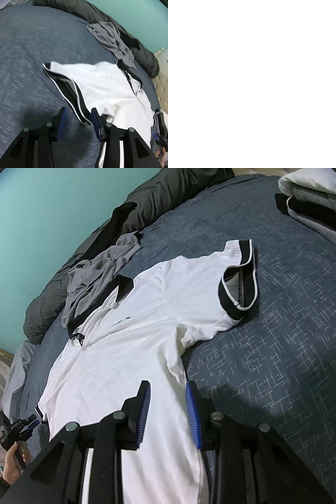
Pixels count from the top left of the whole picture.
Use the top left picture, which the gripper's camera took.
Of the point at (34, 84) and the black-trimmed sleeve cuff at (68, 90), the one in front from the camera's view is the point at (34, 84).
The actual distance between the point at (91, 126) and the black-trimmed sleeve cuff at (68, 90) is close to 3.4 in.
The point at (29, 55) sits 5.4 in from the camera.
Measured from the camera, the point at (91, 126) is 5.8 in away.
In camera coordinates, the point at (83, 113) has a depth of 5.3 in.
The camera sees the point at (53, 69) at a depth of 5.7 in.
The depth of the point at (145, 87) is 22.9 in.
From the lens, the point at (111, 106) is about 7.5 in away.
